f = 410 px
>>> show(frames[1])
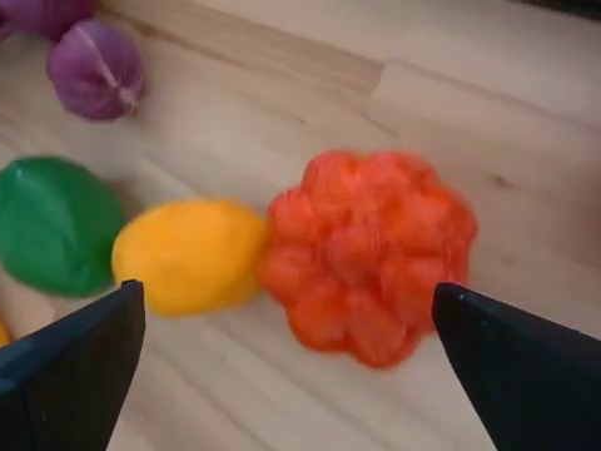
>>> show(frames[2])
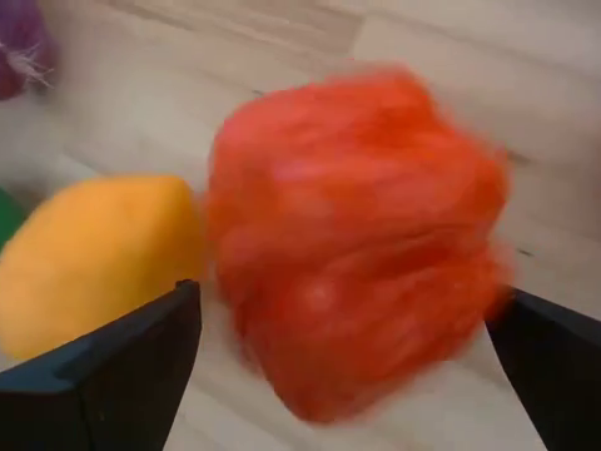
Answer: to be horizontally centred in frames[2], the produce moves right.
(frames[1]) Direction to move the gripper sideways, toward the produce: left.
